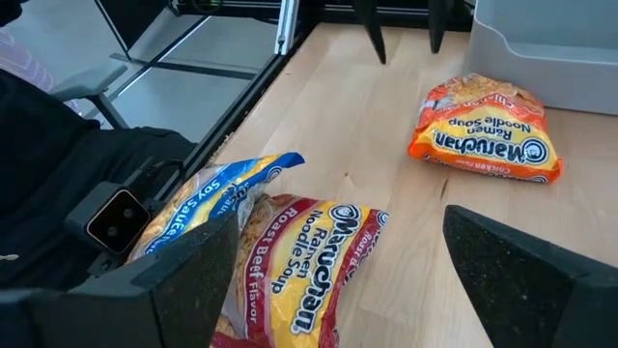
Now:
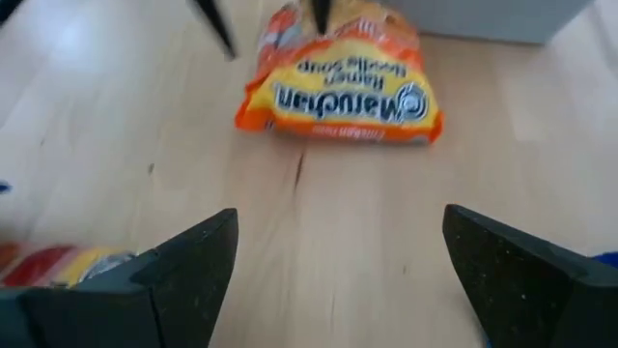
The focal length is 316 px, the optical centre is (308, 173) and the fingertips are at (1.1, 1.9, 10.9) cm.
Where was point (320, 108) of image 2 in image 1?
[463, 147]
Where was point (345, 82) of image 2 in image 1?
[482, 132]
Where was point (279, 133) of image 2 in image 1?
[433, 161]
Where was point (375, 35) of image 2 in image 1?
[506, 104]
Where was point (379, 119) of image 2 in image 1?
[507, 159]
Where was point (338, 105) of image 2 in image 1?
[476, 147]
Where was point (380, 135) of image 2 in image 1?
[507, 171]
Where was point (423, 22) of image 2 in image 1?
[548, 99]
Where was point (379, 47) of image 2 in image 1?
[509, 112]
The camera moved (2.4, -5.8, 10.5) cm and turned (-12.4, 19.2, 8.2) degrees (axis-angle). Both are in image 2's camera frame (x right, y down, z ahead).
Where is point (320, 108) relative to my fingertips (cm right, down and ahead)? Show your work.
Same point in image 1: (463, 147)
Lens distortion: small
With the camera's turn undone = (463, 147) rotated by (12.4, -19.2, -8.2) degrees = (341, 68)
Shift in y = 68 − 108 = -40 px
Pixels from centre = 68 − 173 = -105 px
Depth = (focal length × move down − pixels from centre × move ahead) / shift = (316 × (-5.8) − (-105) × 10.5) / (-40) = (-1832.8 − (-1102.5)) / (-40) = -730.3 / (-40) = 18.3 cm
Right of the camera = (x − centre x) × depth / focal length = (320 − 308) × 18.3 / 316 = 0.7 cm
Down from the camera = (y − centre y) × depth / focal length = (108 − 173) × 18.3 / 316 = -3.8 cm
Offset = (right, down, depth) − fingertips = (0.7, -3.8, 18.3) − (1.1, 1.9, 10.9) = (-0.4, -5.7, 7.4) cm
If I closed now, would that point be between the fingertips? no
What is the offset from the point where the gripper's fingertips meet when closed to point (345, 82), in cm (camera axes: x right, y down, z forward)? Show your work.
Same point in image 1: (482, 132)
Lens distortion: small, but the point shifts too little to triangulate reliably
Depth ≈ 18.1 cm
Right of the camera = (x − centre x) × depth / focal length = (345 − 308) × 18.1 / 316 = 2.1 cm
Down from the camera = (y − centre y) × depth / focal length = (82 − 173) × 18.1 / 316 = -5.2 cm
Offset = (right, down, depth) − fingertips = (2.1, -5.2, 18.1) − (1.1, 1.9, 10.9) = (1.0, -7.1, 7.2) cm
If I closed now, would that point be between the fingertips? no
